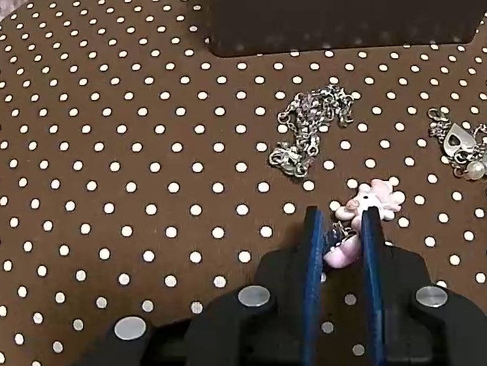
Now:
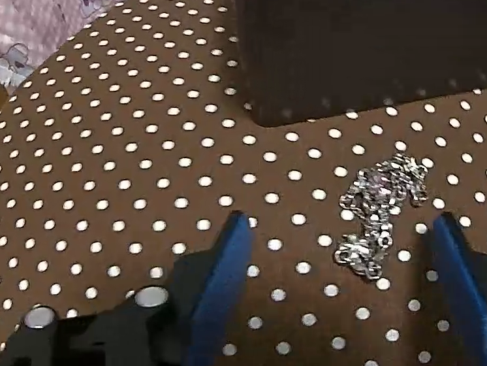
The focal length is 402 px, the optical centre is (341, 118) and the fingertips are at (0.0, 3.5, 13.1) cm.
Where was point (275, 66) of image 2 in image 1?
[233, 1]
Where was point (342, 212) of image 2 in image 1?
[278, 126]
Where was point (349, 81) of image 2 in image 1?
[297, 20]
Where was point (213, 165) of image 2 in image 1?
[172, 84]
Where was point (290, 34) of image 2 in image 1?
out of view
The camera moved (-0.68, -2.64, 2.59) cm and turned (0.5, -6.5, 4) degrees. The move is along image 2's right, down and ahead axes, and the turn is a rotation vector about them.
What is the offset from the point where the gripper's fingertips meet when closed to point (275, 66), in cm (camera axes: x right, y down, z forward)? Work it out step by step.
In image 1: (233, 1)
Lens distortion: too large to triangulate
Depth: about 13.2 cm
Right of the camera = (x - centre x) * depth / focal length = (275 - 341) * 13.2 / 402 = -2.2 cm
Down from the camera = (y - centre y) * depth / focal length = (66 - 118) * 13.2 / 402 = -1.7 cm
From the fingertips = (right, down, depth) - fingertips = (-2.2, -1.7, 13.2) - (0.0, 3.5, 13.1) = (-2.2, -5.2, 0.1) cm
Between the fingers? no
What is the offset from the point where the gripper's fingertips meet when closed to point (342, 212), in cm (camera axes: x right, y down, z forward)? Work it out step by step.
In image 1: (278, 126)
Lens distortion: small
With the camera's turn undone = (278, 126) rotated by (-0.5, 6.5, -4) degrees = (325, 132)
Parallax in y = 132 - 212 = -80 px
Pixels from centre = 132 - 118 = 14 px
Depth = (focal length * move down - pixels from centre * move ahead) / parallax = (402 * (-2.64) - 14 * 2.59) / (-80) = (-1061.28 - 36.26) / (-80) = -1097.54 / (-80) = 13.7 cm
Right of the camera = (x - centre x) * depth / focal length = (342 - 341) * 13.7 / 402 = 0.0 cm
Down from the camera = (y - centre y) * depth / focal length = (212 - 118) * 13.7 / 402 = 3.2 cm
From the fingertips = (right, down, depth) - fingertips = (0.0, 3.2, 13.7) - (0.0, 3.5, 13.1) = (0.0, -0.3, 0.6) cm
Between the fingers? maybe
